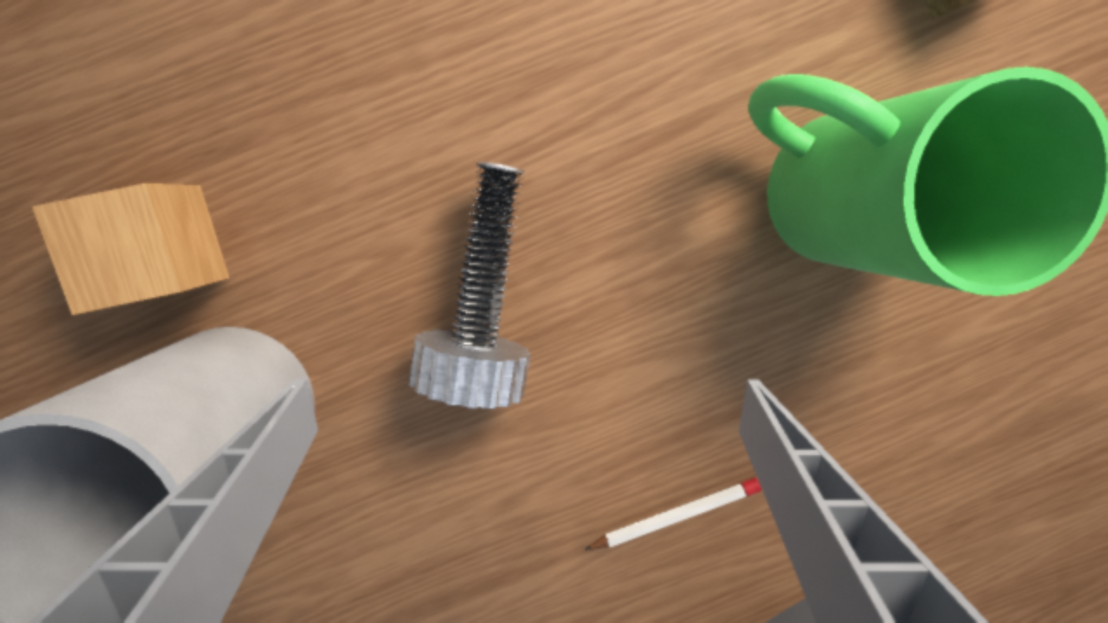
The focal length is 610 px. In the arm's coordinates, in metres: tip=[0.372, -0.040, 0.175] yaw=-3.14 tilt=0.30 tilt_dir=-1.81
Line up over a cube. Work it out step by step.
Cube: at (130, 244)
Where the gripper would land: (517, 313)
Error right in the picture ≈ -0.140 m
Error up in the picture ≈ 0.033 m
Picture right, in the arm's axes = (cos(yaw), sin(yaw)) = (cos(-3.14), sin(-3.14)) = (-1.000, -0.002)
Picture up, in the arm's axes = (-sin(yaw), cos(yaw)) = (0.002, -1.000)
Move = error right * picture right + error up * picture up = -0.140 * (-1.000, -0.002) + 0.033 * (0.002, -1.000) = (0.140, -0.033) m
Target = tip + move = (0.372, -0.040) + (0.140, -0.033) = (0.512, -0.073) m
Distance to move = sqrt(0.140^2 + (-0.033)^2) = 0.144 m
Lined up before the move (within 0.02 m)? 0.144 >= 0.02, so no
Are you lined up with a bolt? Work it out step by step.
Bolt: at (475, 345)
Where the gripper would land: (517, 313)
Error right in the picture ≈ -0.018 m
Error up in the picture ≈ -0.007 m
Picture right, in the arm's axes = (cos(yaw), sin(yaw)) = (cos(-3.14), sin(-3.14)) = (-1.000, -0.002)
Picture up, in the arm's axes = (-sin(yaw), cos(yaw)) = (0.002, -1.000)
Move = error right * picture right + error up * picture up = -0.018 * (-1.000, -0.002) + (-0.007) * (0.002, -1.000) = (0.018, 0.007) m
Target = tip + move = (0.372, -0.040) + (0.018, 0.007) = (0.390, -0.033) m
Distance to move = sqrt(0.018^2 + 0.007^2) = 0.019 m
Lined up (within 0.02 m)? 0.019 < 0.02, so yes
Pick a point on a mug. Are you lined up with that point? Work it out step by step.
Mug: at (101, 480)
Where the gripper would land: (517, 313)
Error right in the picture ≈ -0.155 m
Error up in the picture ≈ -0.053 m
Picture right, in the arm's axes = (cos(yaw), sin(yaw)) = (cos(-3.14), sin(-3.14)) = (-1.000, -0.002)
Picture up, in the arm's axes = (-sin(yaw), cos(yaw)) = (0.002, -1.000)
Move = error right * picture right + error up * picture up = -0.155 * (-1.000, -0.002) + (-0.053) * (0.002, -1.000) = (0.155, 0.053) m
Target = tip + move = (0.372, -0.040) + (0.155, 0.053) = (0.527, 0.013) m
Distance to move = sqrt(0.155^2 + 0.053^2) = 0.164 m
Lined up (within 0.02 m)? 0.164 >= 0.02, so no
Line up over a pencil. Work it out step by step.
Pencil: at (677, 514)
Where the gripper would land: (517, 313)
Error right in the picture ≈ 0.076 m
Error up in the picture ≈ -0.098 m
Picture right, in the arm's axes = (cos(yaw), sin(yaw)) = (cos(-3.14), sin(-3.14)) = (-1.000, -0.002)
Picture up, in the arm's axes = (-sin(yaw), cos(yaw)) = (0.002, -1.000)
Move = error right * picture right + error up * picture up = 0.076 * (-1.000, -0.002) + (-0.098) * (0.002, -1.000) = (-0.076, 0.098) m
Target = tip + move = (0.372, -0.040) + (-0.076, 0.098) = (0.296, 0.058) m
Distance to move = sqrt((-0.076)^2 + 0.098^2) = 0.124 m
Lined up before the move (within 0.02 m)? 0.124 >= 0.02, so no
